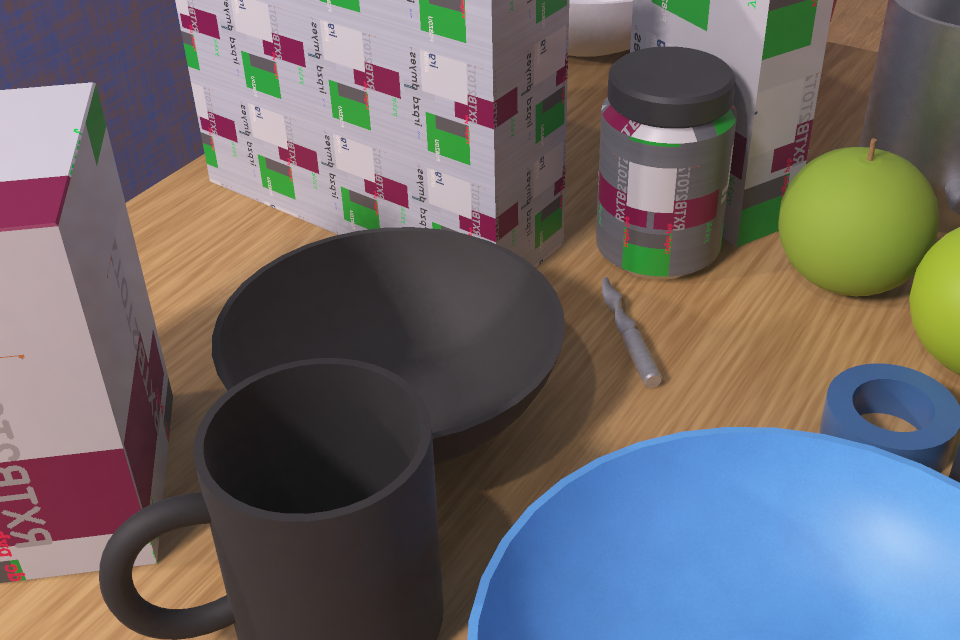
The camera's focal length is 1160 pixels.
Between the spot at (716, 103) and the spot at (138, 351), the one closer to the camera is the spot at (138, 351).
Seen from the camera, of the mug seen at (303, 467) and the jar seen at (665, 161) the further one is the jar.
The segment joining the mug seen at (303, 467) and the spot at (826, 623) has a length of 19.0 centimetres.
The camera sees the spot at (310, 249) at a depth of 51.9 centimetres.
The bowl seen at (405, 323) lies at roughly 53.1 centimetres from the camera.
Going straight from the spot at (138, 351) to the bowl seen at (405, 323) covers 13.1 centimetres.
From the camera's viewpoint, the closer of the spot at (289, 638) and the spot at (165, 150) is the spot at (289, 638).
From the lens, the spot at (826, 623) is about 40.0 centimetres away.
